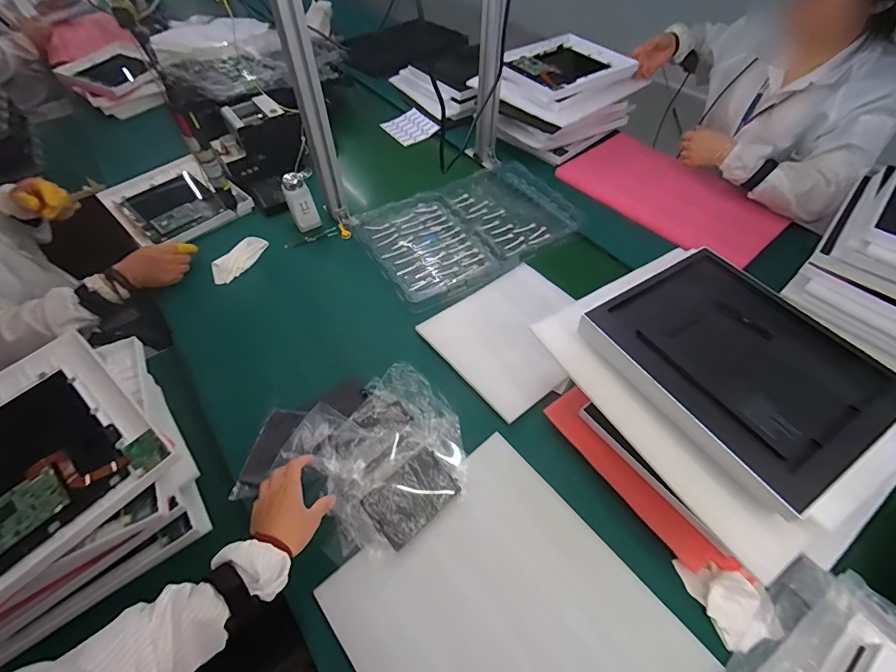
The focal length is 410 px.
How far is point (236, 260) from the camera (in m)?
0.894
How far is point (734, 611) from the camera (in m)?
0.505
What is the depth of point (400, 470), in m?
0.582
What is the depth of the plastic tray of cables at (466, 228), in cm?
91.1
